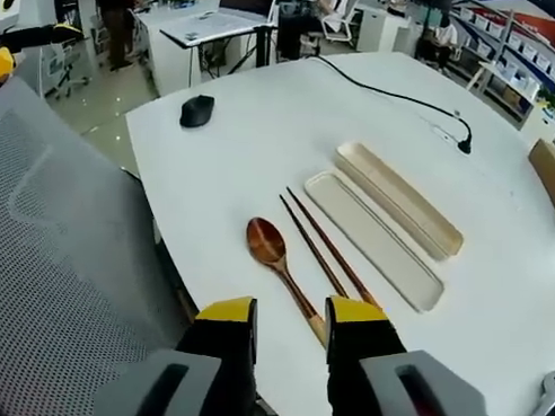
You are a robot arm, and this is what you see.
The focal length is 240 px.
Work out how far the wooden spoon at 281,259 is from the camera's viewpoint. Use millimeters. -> 263 millimeters
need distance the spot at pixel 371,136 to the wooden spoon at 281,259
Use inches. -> 12.2 inches
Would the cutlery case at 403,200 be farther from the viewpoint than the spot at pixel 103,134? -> Nope
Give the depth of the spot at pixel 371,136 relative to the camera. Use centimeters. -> 42.3 centimeters
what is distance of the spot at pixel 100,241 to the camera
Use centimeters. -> 25.3 centimeters
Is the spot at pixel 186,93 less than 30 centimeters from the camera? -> Nope
